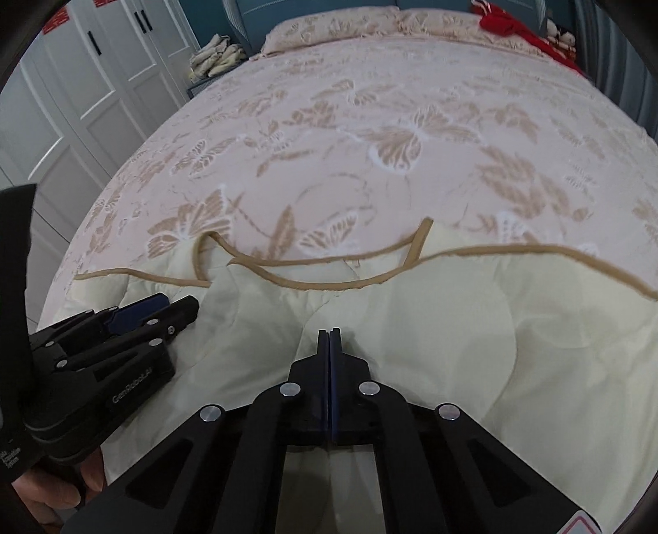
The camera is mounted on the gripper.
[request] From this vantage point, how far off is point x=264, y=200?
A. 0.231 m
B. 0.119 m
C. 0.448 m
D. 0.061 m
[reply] A
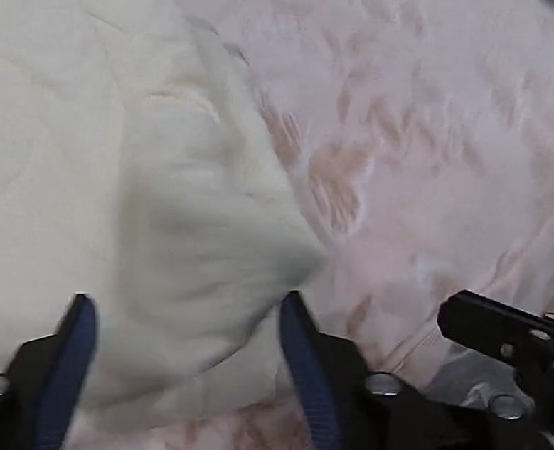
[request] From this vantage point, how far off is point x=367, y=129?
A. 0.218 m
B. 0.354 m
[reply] B
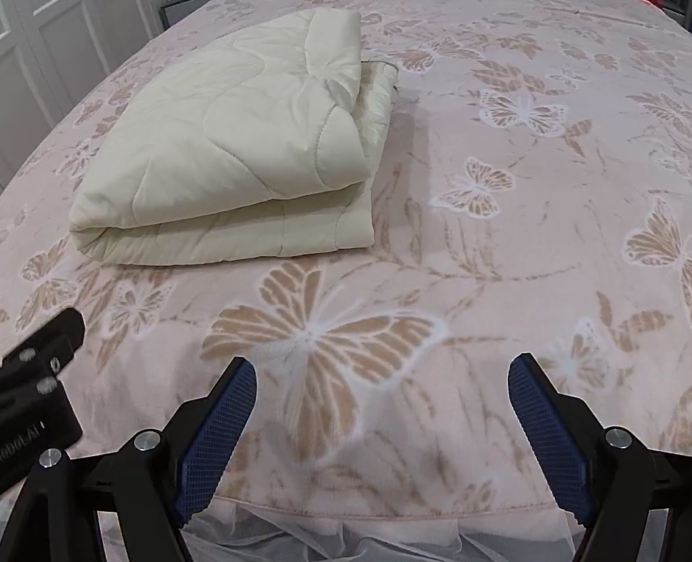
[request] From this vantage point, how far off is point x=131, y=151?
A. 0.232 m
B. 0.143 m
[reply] A
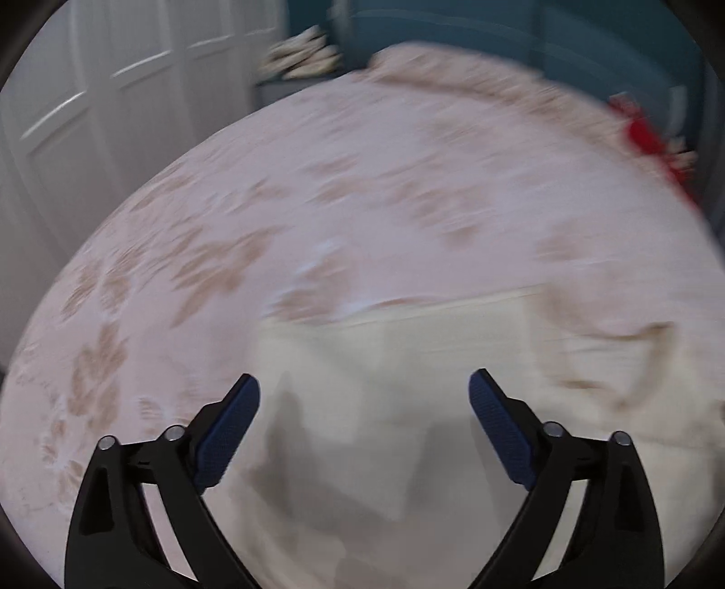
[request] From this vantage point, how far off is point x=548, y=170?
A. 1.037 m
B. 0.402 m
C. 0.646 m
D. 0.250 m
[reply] B
